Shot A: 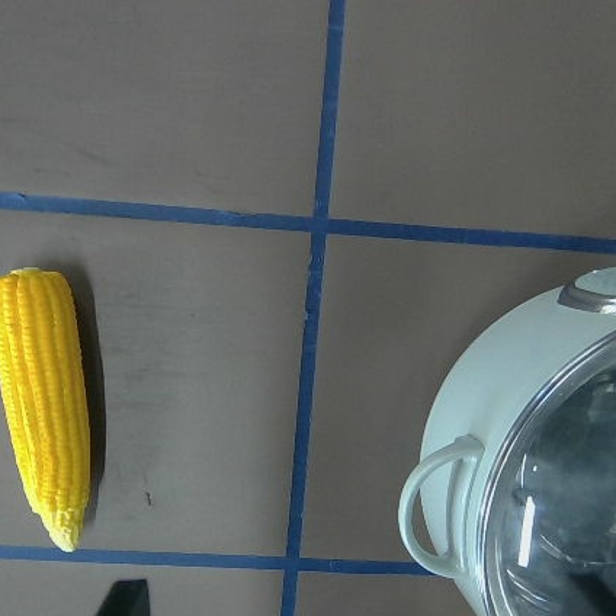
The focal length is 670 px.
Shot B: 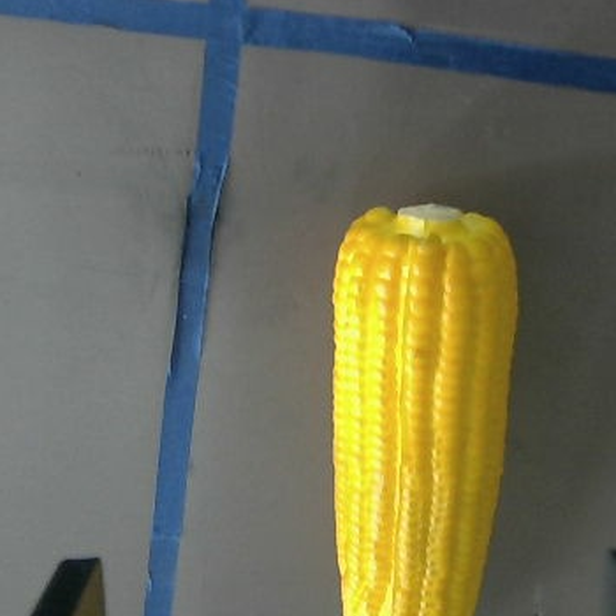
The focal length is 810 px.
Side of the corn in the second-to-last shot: left.
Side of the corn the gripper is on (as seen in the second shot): left
